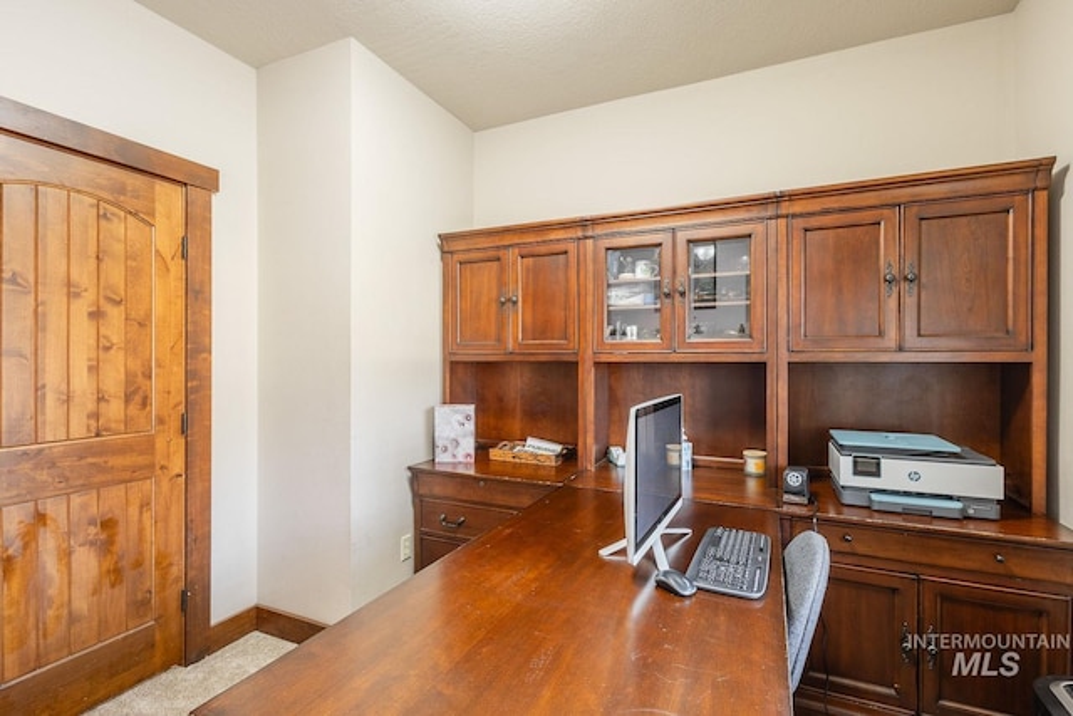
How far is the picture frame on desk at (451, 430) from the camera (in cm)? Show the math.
Endpoints: (454, 403), (454, 464)
Physical span ~ 33.7 cm
Span in the image = 464 - 403 = 61 px
Focal length ~ 500 px
Distance = focal length * physical span / span in the image = 500 * 33.7 / 61 = 276.2 cm
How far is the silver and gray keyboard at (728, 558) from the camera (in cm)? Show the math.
Endpoints: (688, 565), (768, 580)
Physical span ~ 23.8 cm
Span in the image = sqrt((768 - 688)**2 + (580 - 565)**2) = 81 px
Distance = focal length * physical span / span in the image = 500 * 23.8 / 81 = 146.9 cm
